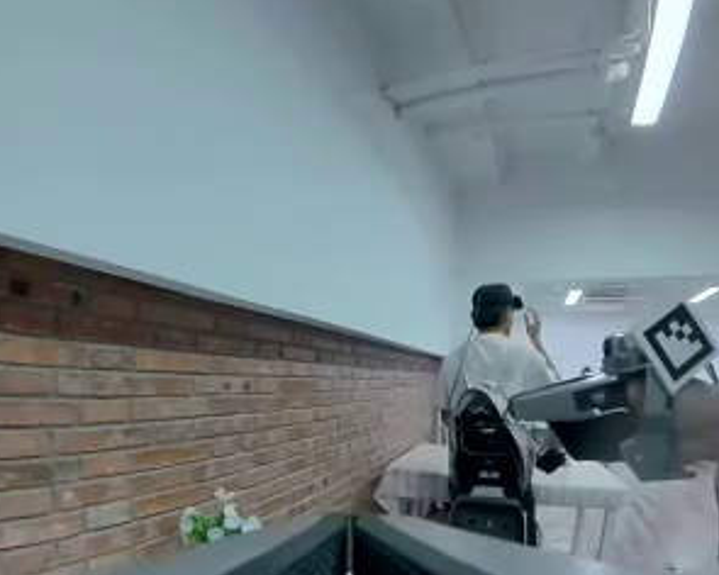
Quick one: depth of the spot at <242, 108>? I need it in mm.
944mm.
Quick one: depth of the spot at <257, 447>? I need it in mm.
1063mm.
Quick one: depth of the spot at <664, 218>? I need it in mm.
2873mm.
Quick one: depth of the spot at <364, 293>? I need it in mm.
1568mm.
